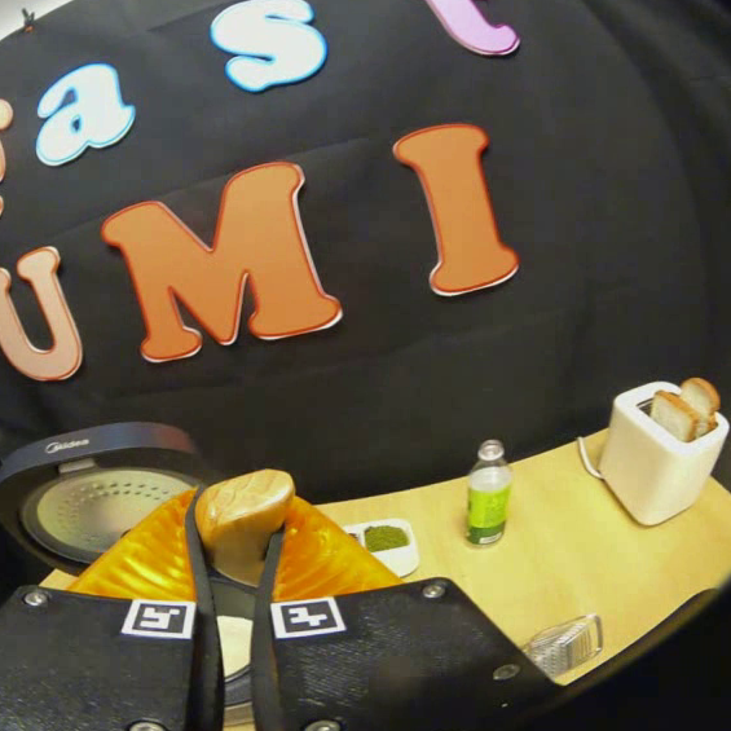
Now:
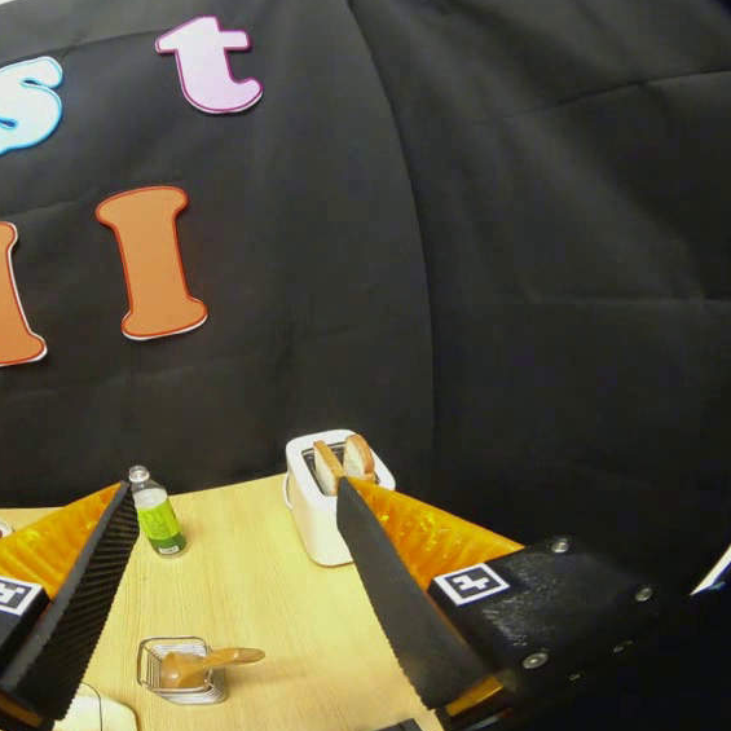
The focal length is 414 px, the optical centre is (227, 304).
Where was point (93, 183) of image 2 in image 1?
[384, 118]
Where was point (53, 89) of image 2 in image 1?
[307, 24]
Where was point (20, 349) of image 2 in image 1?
[307, 316]
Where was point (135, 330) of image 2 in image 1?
[445, 284]
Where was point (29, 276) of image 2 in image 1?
[318, 225]
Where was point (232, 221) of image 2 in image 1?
[530, 165]
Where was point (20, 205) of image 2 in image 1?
[298, 144]
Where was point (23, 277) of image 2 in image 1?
[312, 227]
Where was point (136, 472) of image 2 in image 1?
[487, 448]
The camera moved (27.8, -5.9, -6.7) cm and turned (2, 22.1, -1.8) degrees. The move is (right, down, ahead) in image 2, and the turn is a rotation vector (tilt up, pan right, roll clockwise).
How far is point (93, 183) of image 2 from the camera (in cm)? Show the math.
Same point in image 1: (384, 118)
Lens distortion: too large to triangulate
Depth by eye: about 72.2 cm
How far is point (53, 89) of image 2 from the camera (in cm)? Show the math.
Same point in image 1: (307, 24)
Lens distortion: too large to triangulate
Depth by eye: about 68.3 cm
